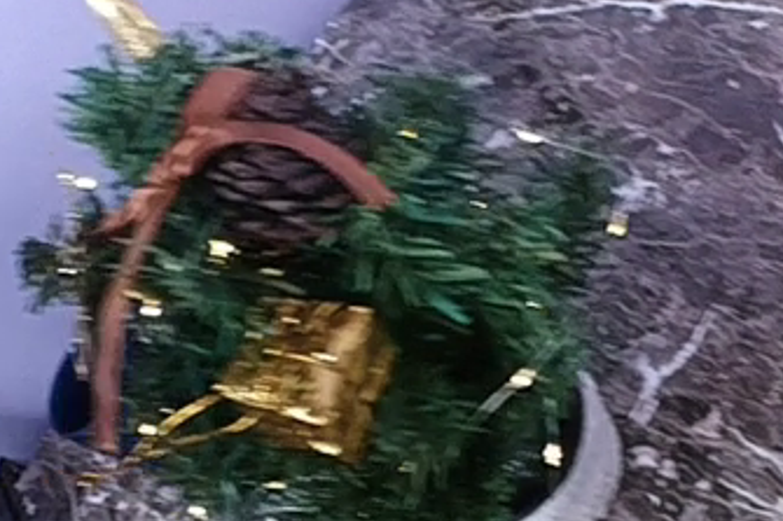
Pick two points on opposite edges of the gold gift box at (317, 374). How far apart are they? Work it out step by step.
Physical size ≈ 3.5 cm
Edge pixels: (244, 349), (378, 395)
Apparent size = √((378 - 244)² + (395 - 349)²) = 142 px
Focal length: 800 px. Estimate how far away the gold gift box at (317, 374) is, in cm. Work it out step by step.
Distance from the camera = focal length × physical size / apparent size = 800 × 3.5 / 142 = 19.7 cm
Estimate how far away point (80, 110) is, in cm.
21.5
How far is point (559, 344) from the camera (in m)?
0.219
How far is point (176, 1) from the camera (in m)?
0.660
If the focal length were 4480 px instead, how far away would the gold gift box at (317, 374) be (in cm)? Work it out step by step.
Distance from the camera = focal length × physical size / apparent size = 4480 × 3.5 / 142 = 110.4 cm
